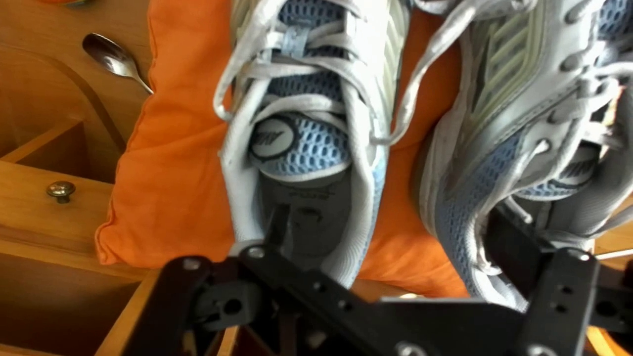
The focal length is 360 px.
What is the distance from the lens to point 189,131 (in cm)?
25.1

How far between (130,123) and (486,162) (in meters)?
0.48

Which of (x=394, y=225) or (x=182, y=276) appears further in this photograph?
(x=394, y=225)

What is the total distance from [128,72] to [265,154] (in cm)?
39.1

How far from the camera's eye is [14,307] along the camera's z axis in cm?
33.4

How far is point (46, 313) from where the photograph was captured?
335mm

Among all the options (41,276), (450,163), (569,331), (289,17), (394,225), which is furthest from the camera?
(41,276)

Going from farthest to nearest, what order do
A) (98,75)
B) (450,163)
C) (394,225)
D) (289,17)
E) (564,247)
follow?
(98,75), (394,225), (450,163), (289,17), (564,247)

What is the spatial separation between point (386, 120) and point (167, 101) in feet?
0.56

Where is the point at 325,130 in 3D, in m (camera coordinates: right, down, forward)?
(0.002, -0.018, 0.137)

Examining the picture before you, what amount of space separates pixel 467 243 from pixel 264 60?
12.9 cm

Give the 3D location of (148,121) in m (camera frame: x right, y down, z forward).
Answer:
(-0.125, -0.042, 0.265)

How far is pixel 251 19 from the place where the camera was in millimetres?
122

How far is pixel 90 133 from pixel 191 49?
0.35 m

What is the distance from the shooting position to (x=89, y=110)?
47.8 centimetres

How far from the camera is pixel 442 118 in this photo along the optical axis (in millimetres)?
224

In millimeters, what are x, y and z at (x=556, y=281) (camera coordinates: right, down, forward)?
(62, 26, 94)

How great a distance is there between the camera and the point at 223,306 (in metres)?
0.11

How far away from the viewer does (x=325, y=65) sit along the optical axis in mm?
130

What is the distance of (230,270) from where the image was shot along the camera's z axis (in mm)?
114

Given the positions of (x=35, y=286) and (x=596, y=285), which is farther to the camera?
(x=35, y=286)

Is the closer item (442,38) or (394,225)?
(442,38)

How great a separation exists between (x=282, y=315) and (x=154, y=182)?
0.20 meters
